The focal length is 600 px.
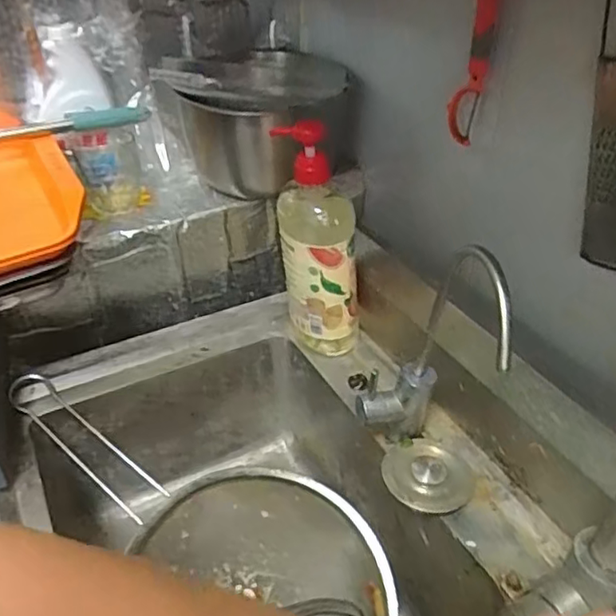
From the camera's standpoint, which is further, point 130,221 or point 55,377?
point 130,221

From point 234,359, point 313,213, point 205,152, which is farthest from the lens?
point 205,152

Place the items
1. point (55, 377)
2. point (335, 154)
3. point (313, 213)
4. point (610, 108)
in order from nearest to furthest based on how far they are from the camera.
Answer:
point (610, 108)
point (313, 213)
point (55, 377)
point (335, 154)

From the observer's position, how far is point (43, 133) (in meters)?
0.826

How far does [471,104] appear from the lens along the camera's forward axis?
64.4cm

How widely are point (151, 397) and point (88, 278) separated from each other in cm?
19.4

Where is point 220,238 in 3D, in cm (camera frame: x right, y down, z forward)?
(-12.8, -10.1, 87.3)

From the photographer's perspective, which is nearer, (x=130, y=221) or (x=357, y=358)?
(x=357, y=358)

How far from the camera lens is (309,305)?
710 mm

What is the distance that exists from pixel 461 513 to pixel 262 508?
0.256 meters

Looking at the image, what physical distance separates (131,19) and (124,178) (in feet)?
1.051

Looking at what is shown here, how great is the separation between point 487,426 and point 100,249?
1.767 ft

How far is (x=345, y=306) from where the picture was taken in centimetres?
70.2

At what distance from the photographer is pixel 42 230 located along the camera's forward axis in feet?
2.462

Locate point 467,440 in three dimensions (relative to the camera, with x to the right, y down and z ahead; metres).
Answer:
(0.172, 0.143, 0.643)

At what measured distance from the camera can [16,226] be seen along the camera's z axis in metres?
0.743

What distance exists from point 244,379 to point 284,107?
14.39 inches

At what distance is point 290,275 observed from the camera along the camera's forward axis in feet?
2.337

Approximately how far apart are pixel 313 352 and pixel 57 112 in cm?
54.0

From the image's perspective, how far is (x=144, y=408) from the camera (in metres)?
0.751

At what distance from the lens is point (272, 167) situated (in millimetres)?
879

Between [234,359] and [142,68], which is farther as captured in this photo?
[142,68]

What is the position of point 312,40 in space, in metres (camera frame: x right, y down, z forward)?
(0.008, -0.464, 1.034)
